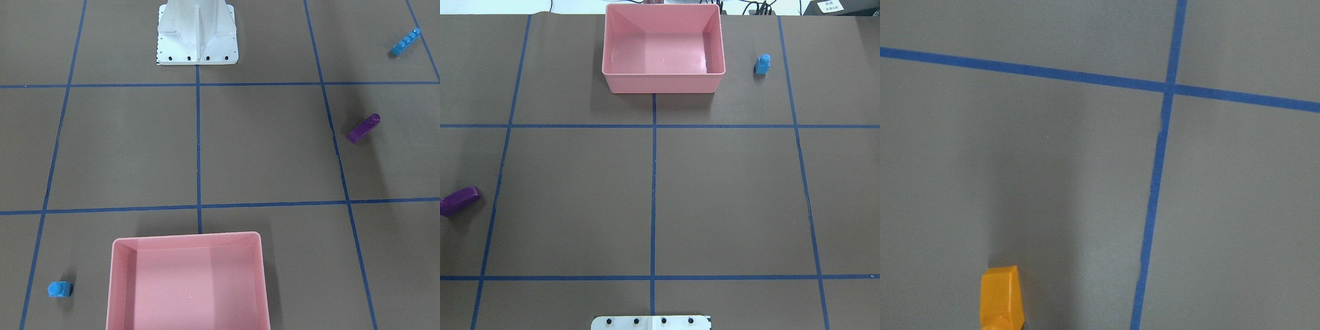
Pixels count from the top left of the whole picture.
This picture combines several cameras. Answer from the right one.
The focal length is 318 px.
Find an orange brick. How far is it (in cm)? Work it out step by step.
Position in the image: (1001, 297)
Opposite edges: (980, 297), (1021, 297)
Size in pixels = 1021 − 980 = 41 px
Actual size ≈ 4.3 cm
Depth = focal length × actual size / size in pixels = 318 × 4.3 / 41 = 33.4 cm
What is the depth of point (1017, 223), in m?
0.336
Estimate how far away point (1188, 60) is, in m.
0.321
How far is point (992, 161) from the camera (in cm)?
33.3
